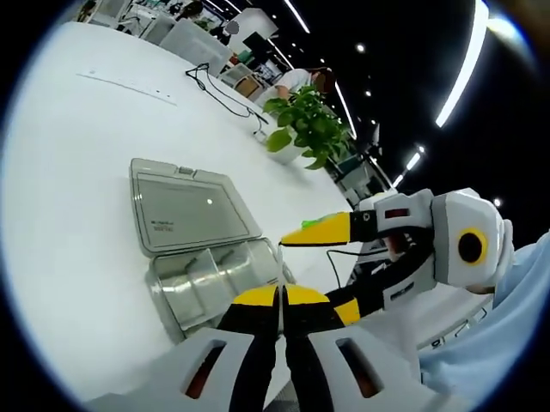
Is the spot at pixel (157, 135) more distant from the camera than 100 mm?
yes
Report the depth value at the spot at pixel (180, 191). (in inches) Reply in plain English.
In this image, the depth of the spot at pixel (180, 191) is roughly 7.6 in.
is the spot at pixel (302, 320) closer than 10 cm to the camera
yes
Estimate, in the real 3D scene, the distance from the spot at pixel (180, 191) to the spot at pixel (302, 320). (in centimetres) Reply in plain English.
The spot at pixel (180, 191) and the spot at pixel (302, 320) sit about 19.0 cm from each other.
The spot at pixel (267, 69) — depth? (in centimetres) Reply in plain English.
The distance between the lens and the spot at pixel (267, 69) is 411.9 cm.
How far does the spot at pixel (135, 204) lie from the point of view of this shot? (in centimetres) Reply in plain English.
The spot at pixel (135, 204) lies at roughly 12.8 cm from the camera.
